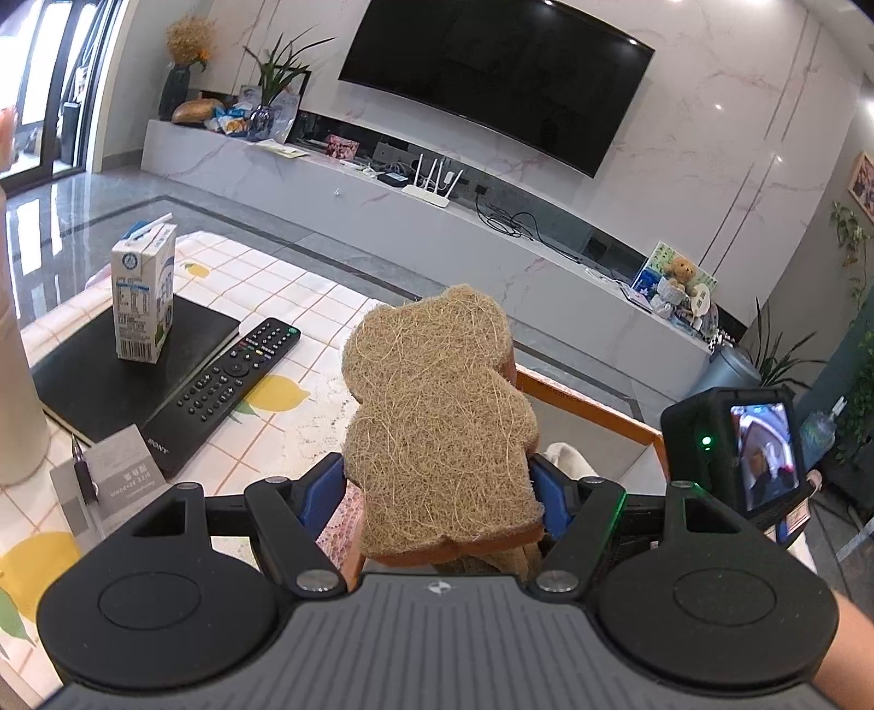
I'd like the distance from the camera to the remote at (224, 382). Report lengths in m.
0.320m

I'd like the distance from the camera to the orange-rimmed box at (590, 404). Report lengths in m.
0.311m

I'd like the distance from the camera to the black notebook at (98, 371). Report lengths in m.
0.261m

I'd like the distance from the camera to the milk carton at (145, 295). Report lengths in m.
0.257m

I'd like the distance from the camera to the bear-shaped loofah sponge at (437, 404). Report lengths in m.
0.134m

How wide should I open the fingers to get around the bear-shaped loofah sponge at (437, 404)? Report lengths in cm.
6.1cm

